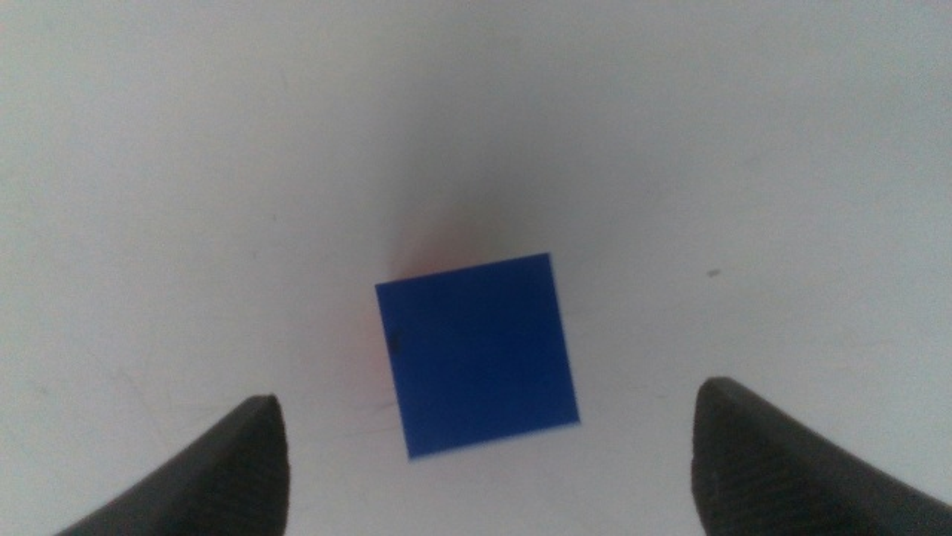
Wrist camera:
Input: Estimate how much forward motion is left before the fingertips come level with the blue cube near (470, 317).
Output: 3.6 in in the pointing direction.
